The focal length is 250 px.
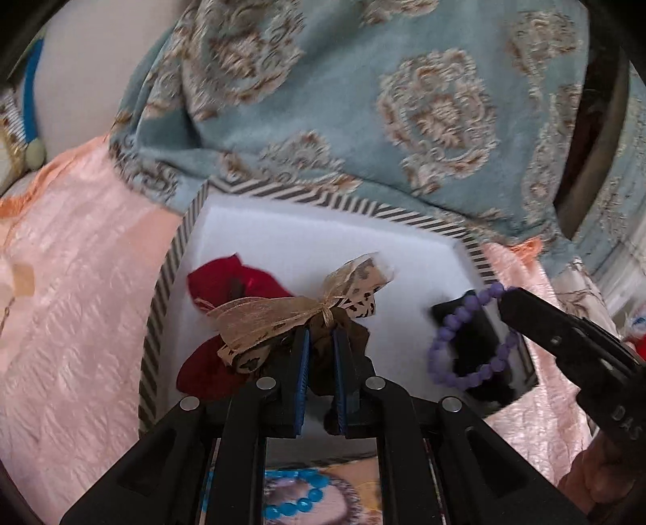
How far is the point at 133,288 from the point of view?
156 mm

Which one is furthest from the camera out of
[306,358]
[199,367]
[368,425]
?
[199,367]

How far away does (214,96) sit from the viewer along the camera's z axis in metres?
0.24

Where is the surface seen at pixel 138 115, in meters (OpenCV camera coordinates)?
(-0.249, -0.209, 0.213)

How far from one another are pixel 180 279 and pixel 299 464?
0.15 m

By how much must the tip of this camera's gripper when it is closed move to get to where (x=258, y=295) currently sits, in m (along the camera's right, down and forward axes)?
(-0.044, -0.018, 0.033)

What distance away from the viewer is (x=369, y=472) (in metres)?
0.12

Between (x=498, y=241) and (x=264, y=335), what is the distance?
402 millimetres

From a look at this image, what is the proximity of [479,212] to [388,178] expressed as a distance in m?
0.18

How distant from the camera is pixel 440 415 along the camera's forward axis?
61 mm

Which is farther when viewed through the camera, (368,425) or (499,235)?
(499,235)

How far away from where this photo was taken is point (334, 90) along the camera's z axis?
0.859 ft

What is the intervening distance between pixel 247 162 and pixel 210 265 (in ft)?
0.55

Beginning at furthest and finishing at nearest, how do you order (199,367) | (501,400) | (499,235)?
(499,235) → (501,400) → (199,367)

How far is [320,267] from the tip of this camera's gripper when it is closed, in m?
0.10

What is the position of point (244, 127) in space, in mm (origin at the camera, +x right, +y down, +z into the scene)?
(-102, -187, 273)

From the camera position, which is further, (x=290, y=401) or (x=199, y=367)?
(x=199, y=367)

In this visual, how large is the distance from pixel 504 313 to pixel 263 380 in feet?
0.41

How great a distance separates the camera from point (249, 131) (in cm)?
27.6

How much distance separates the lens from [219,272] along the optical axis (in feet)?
0.55

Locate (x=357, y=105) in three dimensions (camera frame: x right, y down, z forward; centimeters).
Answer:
(4.5, -21.9, 27.3)

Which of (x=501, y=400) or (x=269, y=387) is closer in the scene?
(x=269, y=387)

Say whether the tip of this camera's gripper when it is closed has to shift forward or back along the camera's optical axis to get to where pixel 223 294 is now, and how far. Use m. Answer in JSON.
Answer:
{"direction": "forward", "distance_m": 0.027}

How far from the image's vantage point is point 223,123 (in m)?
0.26

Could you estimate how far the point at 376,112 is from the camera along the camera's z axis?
0.28 meters

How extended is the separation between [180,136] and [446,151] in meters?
0.38

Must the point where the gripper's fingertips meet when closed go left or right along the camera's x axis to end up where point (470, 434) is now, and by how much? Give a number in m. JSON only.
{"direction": "right", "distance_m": 0.043}
